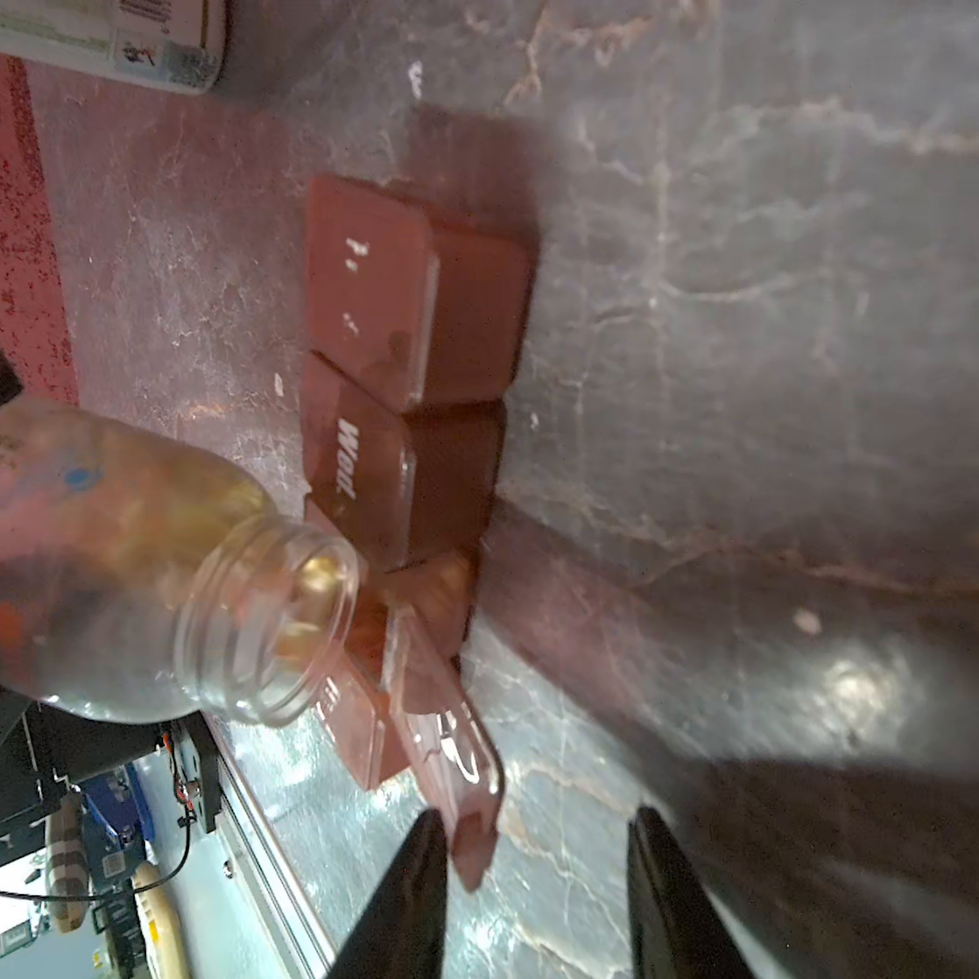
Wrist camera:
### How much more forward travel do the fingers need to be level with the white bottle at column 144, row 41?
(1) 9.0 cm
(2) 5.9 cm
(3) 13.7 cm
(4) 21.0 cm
(3) 13.7 cm

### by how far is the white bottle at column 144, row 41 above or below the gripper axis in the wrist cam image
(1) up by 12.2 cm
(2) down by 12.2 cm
(1) up by 12.2 cm

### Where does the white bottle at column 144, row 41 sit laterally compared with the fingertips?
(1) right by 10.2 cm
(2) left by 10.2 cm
(2) left by 10.2 cm

